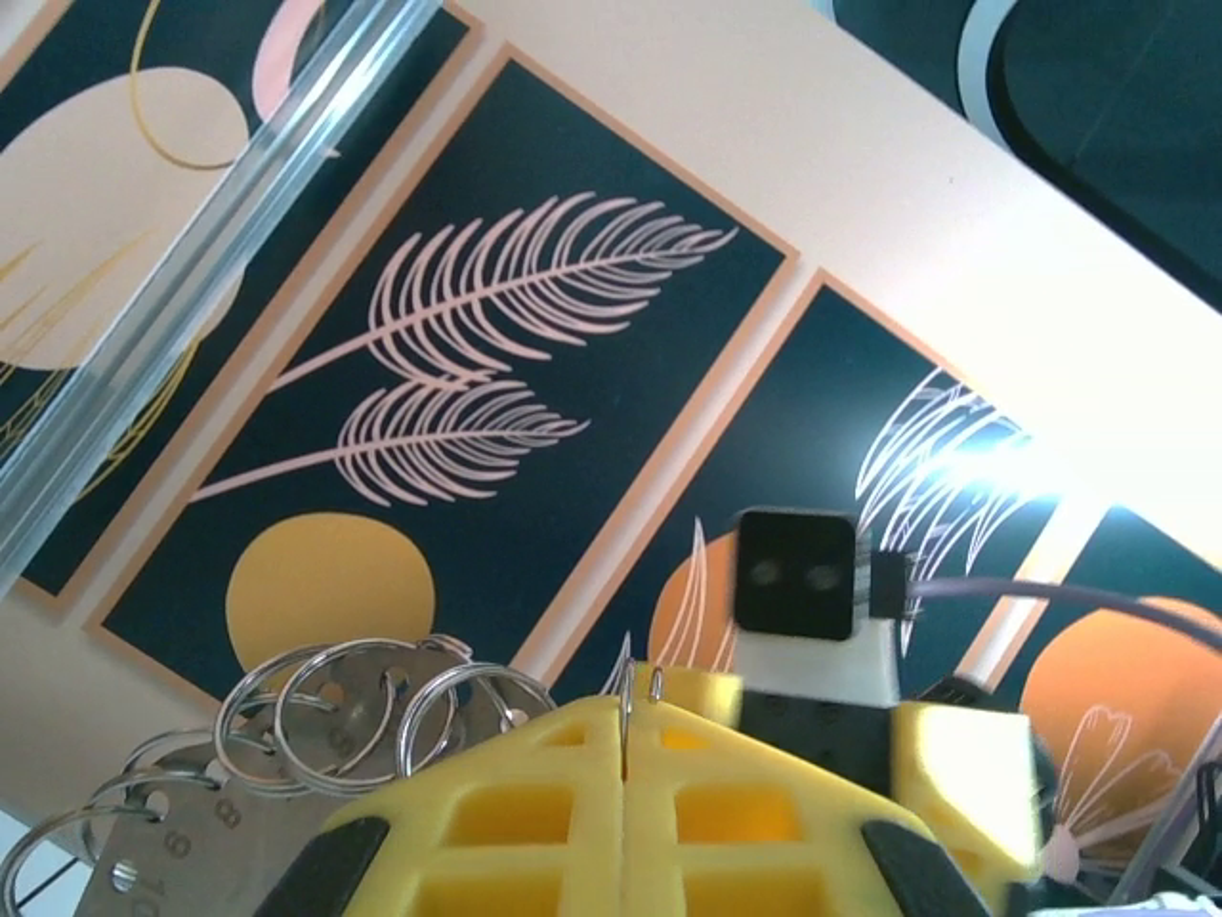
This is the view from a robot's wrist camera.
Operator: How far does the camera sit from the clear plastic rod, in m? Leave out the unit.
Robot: 0.612
